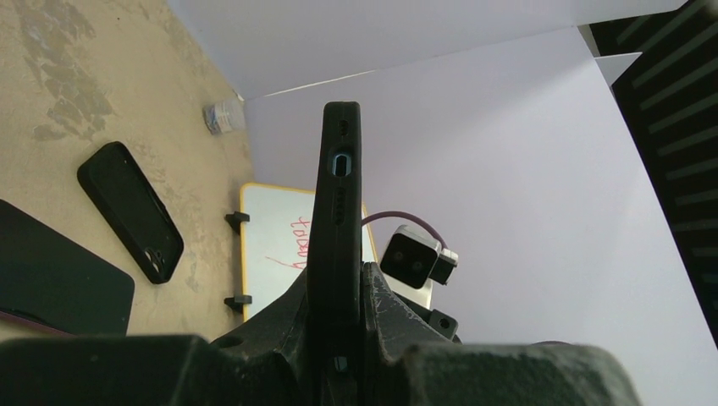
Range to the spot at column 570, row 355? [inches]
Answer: 1.3 in
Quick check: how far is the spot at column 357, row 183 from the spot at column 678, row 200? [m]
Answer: 2.717 m
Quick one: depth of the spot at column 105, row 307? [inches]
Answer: 12.1 in
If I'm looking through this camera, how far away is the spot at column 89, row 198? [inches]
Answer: 13.0 in
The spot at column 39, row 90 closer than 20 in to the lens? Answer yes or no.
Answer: yes
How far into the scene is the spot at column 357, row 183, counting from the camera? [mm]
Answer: 102 mm
